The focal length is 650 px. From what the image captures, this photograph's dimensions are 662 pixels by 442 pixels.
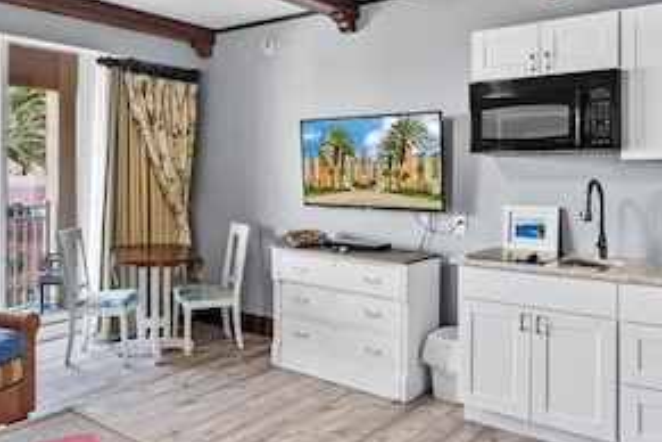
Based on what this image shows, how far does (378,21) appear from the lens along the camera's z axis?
458cm

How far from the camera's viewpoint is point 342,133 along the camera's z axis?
4714 millimetres

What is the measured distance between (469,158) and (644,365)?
1.60 metres

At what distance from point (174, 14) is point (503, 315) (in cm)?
326

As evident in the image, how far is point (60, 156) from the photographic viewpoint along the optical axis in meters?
4.79

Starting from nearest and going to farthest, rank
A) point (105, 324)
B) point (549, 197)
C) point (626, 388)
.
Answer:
point (626, 388) → point (549, 197) → point (105, 324)

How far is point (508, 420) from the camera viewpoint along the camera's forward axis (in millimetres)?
3650

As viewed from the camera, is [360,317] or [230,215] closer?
[360,317]

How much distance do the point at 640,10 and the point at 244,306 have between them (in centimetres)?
350

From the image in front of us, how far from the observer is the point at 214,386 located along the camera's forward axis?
160 inches

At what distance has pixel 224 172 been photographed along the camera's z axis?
5481 mm

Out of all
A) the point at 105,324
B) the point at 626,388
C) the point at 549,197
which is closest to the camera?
the point at 626,388

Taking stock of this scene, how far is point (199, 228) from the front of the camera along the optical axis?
566 cm

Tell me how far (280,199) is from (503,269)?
7.01 feet

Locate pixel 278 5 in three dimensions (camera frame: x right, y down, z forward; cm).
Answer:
(-41, -161, 471)

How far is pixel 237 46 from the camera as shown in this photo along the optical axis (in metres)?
5.32

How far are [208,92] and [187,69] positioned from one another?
29 centimetres

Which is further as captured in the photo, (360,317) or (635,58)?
(360,317)

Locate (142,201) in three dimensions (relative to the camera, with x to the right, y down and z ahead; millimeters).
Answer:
(-1536, -164, 5081)

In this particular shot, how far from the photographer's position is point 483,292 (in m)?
3.60

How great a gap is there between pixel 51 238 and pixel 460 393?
10.4ft

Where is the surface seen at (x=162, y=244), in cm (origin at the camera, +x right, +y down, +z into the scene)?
(-139, 18, 517)
